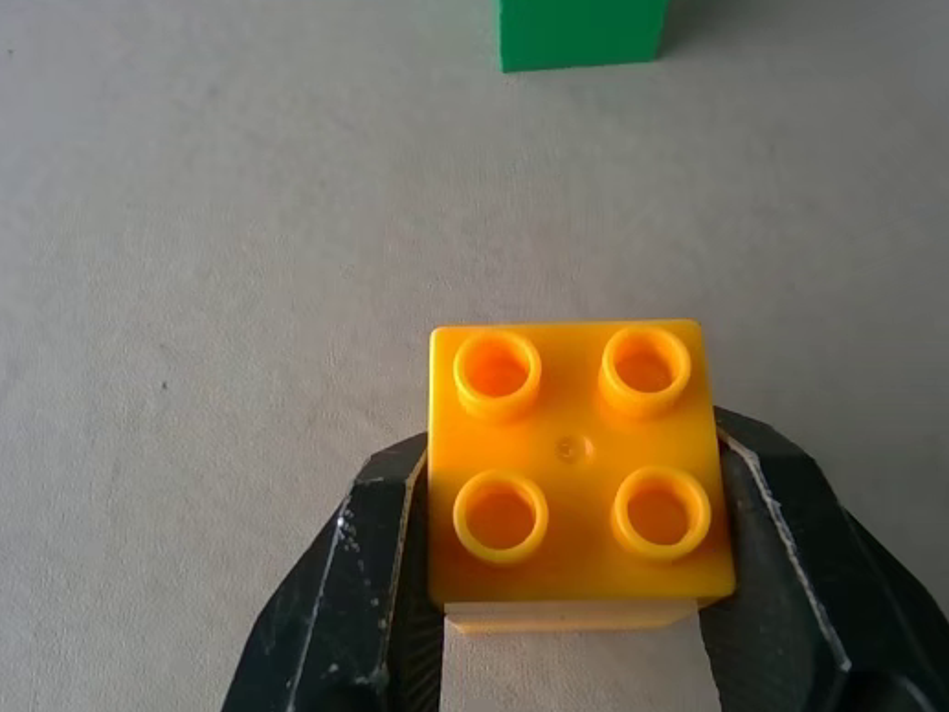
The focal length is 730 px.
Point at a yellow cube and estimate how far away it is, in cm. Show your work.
Position in the image: (568, 472)
Edges: (429, 481), (720, 470)
Apparent size = √((720 − 429)² + (481 − 470)²) = 291 px
Real size ≈ 3.2 cm
Depth = focal length × real size / apparent size = 730 × 3.2 / 291 = 8.0 cm
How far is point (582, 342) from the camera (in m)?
0.086
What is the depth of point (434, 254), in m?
0.150
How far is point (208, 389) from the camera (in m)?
0.139
